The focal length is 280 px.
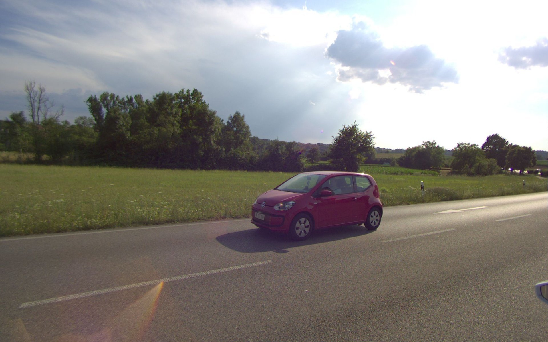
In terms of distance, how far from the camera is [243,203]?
10.2m

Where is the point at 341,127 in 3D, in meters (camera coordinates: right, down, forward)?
(12.11, -8.19, 52.35)

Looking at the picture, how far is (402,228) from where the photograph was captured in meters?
7.23

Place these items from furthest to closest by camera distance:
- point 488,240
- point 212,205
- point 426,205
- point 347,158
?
point 347,158 > point 426,205 > point 212,205 > point 488,240

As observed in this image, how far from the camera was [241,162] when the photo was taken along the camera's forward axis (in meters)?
44.7

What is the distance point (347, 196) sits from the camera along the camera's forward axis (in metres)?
6.84

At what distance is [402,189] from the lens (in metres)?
17.0

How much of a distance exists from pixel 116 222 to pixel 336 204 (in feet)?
18.0

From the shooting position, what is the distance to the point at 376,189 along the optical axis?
744 centimetres

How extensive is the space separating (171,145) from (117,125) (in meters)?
8.79

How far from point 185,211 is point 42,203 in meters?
3.95

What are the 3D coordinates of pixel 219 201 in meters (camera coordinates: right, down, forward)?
(-1.93, 0.94, 9.65)

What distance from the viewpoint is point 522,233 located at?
6982 millimetres

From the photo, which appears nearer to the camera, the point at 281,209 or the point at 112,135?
the point at 281,209

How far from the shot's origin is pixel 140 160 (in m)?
38.8

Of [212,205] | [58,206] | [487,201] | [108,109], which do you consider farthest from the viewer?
[108,109]

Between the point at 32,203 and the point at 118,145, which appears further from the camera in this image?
the point at 118,145

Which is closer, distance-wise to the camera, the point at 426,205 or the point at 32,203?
the point at 32,203

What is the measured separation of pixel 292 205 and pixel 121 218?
4.52m

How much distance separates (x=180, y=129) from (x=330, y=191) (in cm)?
4880

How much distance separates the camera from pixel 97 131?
3806cm

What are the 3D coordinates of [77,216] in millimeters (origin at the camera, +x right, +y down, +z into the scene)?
(-5065, 1072, 7169)

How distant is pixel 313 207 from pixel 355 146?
158ft
